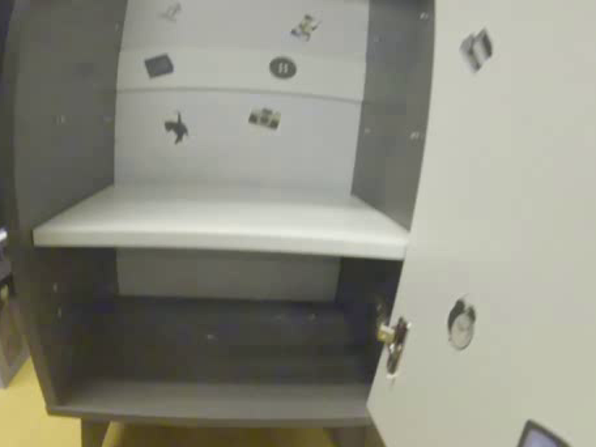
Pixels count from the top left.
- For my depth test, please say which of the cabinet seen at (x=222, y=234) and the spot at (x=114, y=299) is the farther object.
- The spot at (x=114, y=299), I'd say.
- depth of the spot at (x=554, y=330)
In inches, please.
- Roughly 7.4 inches.
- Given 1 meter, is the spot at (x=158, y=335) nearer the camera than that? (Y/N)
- Y
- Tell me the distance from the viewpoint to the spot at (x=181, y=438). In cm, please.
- About 43.3 centimeters.
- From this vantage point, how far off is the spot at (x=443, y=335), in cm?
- That's 29.6 centimeters.
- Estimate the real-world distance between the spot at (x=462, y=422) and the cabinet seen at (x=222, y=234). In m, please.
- About 0.246 meters, straight-line.
